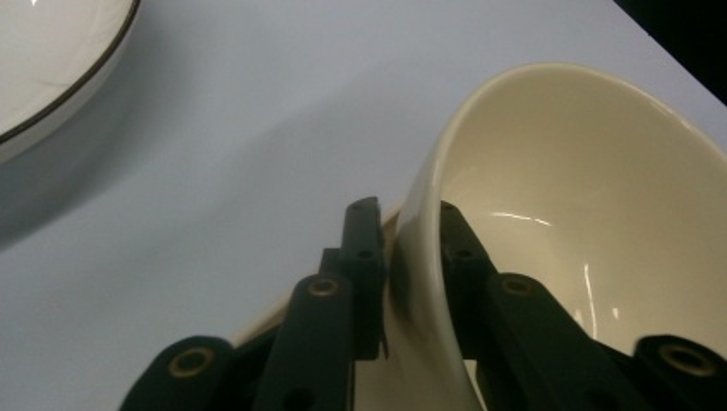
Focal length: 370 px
Q: Estimate depth: the white plate @ [54, 59]. Report lengths in cm. Write numbers in words.
A: Twelve centimetres
Q: Less than 10 centimetres from the camera: is that where the cream bowl @ [585, 213] is?
A: No
Q: Tell me the distance from the viewpoint to point [234, 324]. Report lengths in cm. Write numbers in words.
A: Eleven centimetres
Q: Which lies at a shorter distance from the camera: point [60, 362] or point [609, 247]?
A: Point [60, 362]
Q: From the camera, how far is point [585, 317] in cm? Write numbers in words.
A: Thirteen centimetres
Q: What depth would a depth sensor at the camera report for point [441, 95] in cm? Write numbers in words.
A: Eighteen centimetres
